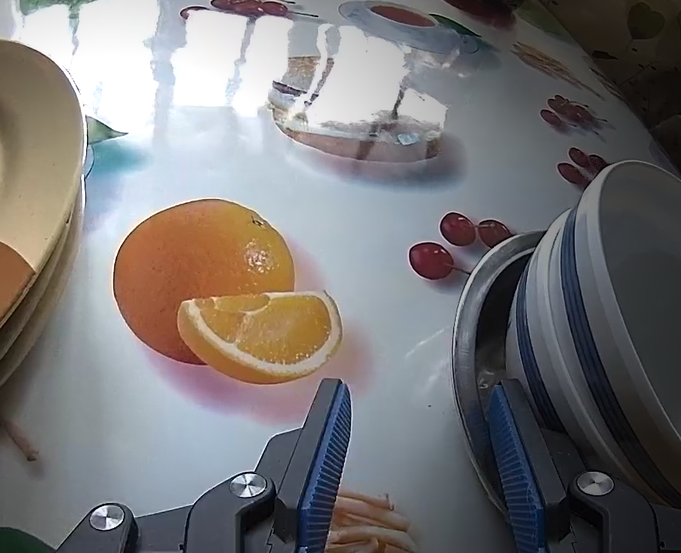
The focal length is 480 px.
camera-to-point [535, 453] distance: 8.2cm
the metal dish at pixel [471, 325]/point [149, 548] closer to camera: Point [149, 548]
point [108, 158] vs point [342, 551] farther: Point [108, 158]
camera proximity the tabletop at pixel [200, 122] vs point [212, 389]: Point [212, 389]
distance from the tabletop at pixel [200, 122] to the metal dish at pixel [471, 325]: 14.3cm
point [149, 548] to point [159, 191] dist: 13.6cm
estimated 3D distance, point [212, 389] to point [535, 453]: 9.8cm
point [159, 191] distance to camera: 17.4cm
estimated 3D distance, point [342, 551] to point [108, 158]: 16.6cm
